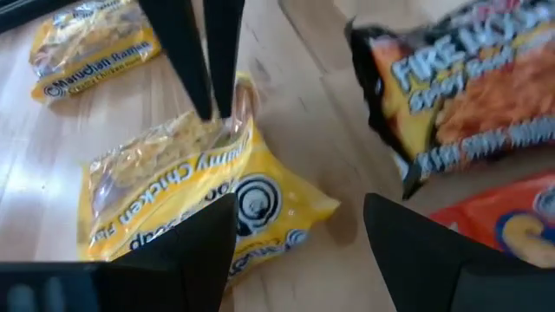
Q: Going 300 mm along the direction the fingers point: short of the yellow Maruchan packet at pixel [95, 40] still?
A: no
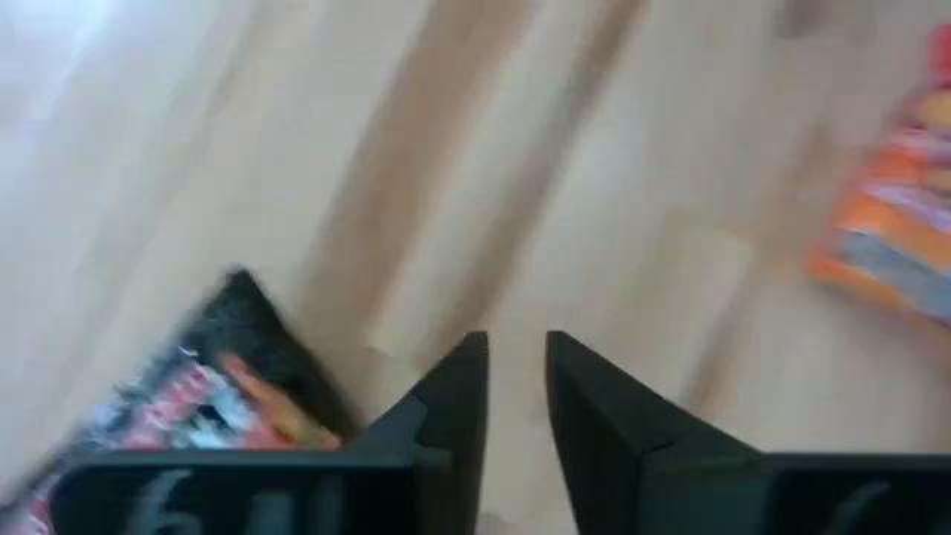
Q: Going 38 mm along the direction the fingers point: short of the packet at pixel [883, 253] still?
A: yes
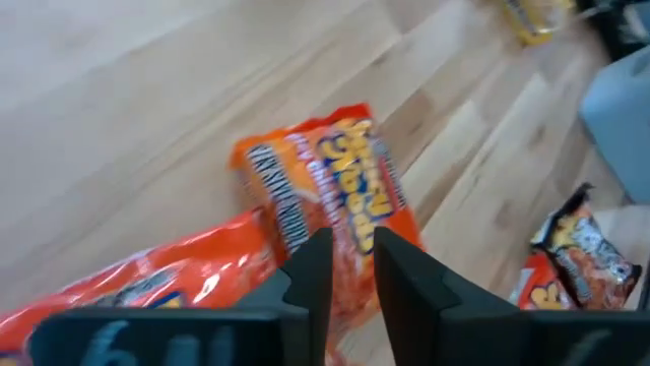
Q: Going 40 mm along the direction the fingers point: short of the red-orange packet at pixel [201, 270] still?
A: no
